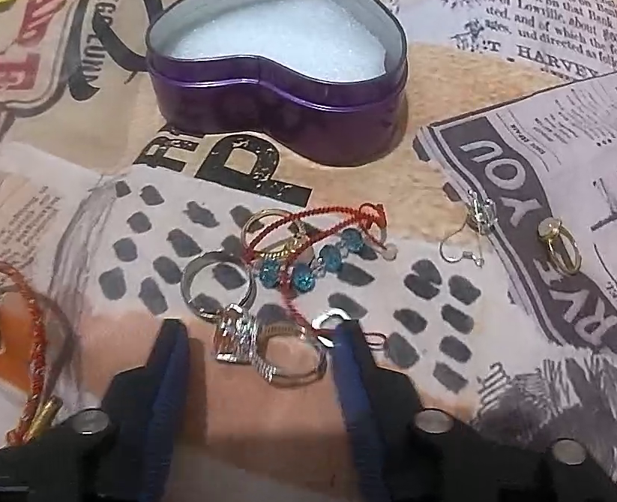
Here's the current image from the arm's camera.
Tell me how far into the scene the tin at [281, 85] sits, measured from the camera. Measure in millimetres. Leave out the unit. Answer: 149
